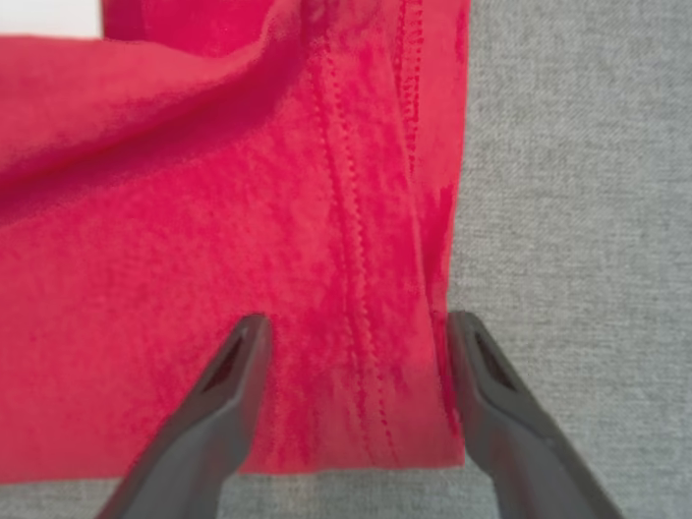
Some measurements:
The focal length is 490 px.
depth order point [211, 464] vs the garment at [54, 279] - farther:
The garment at [54, 279].
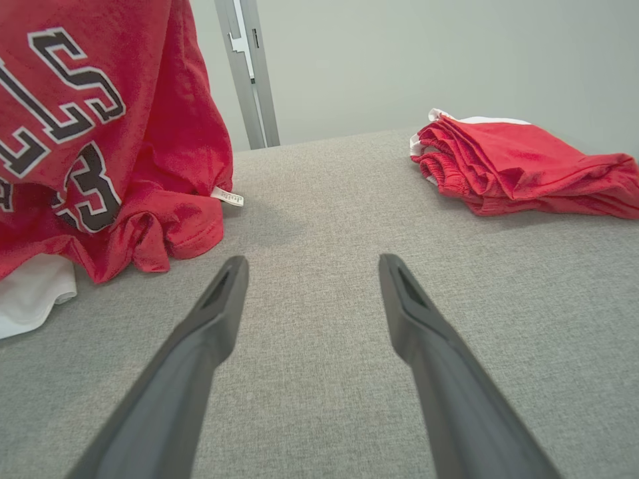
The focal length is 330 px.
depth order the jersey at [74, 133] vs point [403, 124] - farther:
Point [403, 124].
